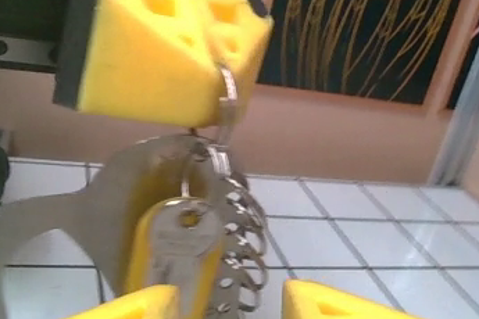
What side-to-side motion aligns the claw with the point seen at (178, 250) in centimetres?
left: 1.2 centimetres
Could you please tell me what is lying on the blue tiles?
The tiles are actually white.
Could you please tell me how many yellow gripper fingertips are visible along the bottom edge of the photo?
There are two yellow fingertips along the bottom edge.
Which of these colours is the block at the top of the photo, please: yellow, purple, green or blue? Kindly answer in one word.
Yellow
